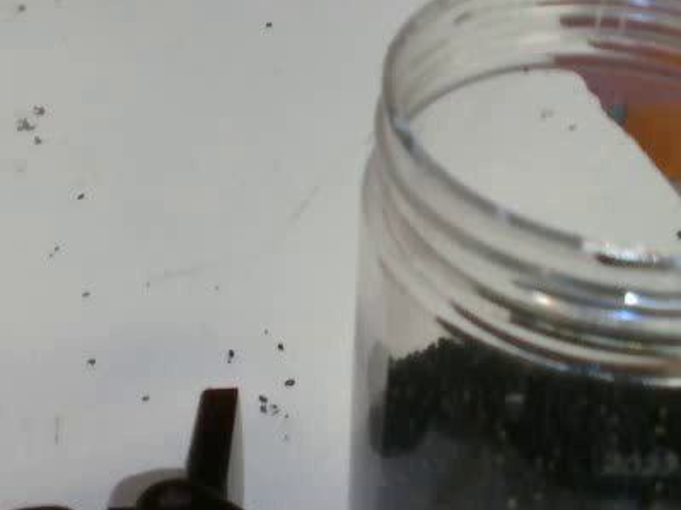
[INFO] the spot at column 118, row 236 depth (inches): 14
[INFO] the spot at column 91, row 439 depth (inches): 12
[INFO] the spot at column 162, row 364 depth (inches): 13
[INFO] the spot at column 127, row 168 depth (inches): 16
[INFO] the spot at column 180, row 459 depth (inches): 12
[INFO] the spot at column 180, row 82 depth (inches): 17
